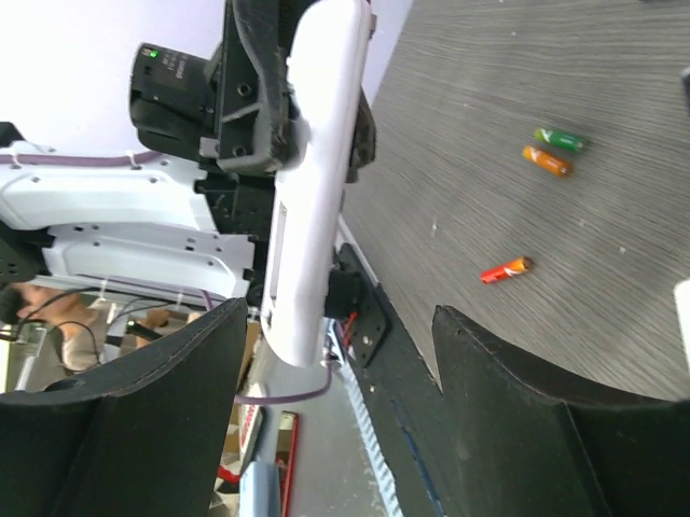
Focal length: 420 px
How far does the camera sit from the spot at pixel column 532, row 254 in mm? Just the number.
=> 300
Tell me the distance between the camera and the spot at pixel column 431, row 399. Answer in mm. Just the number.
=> 364
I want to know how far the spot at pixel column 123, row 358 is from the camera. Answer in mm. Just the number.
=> 91
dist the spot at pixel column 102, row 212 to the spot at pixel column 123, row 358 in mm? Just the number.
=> 307
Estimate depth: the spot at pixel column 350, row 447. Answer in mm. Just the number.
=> 471
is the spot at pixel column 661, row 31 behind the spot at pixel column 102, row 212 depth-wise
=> No.
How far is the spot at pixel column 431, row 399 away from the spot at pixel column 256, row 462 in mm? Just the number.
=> 455
